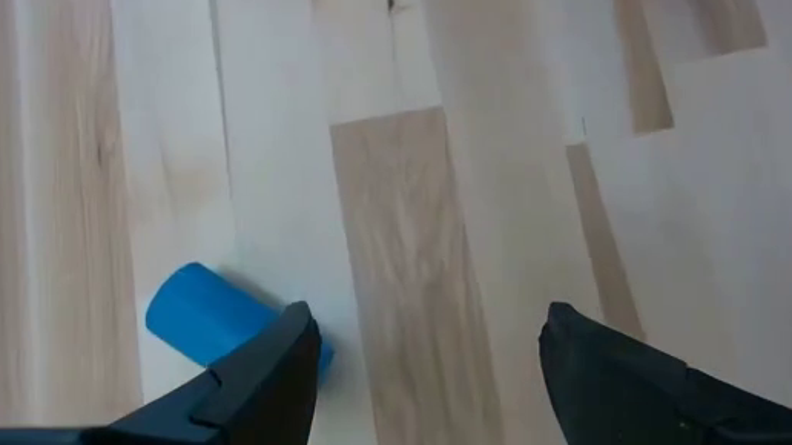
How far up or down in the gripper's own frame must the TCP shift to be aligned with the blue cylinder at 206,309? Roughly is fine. Down: 2 cm.
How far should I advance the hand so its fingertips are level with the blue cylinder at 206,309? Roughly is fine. Around 5 cm.
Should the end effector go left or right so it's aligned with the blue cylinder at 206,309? Left.
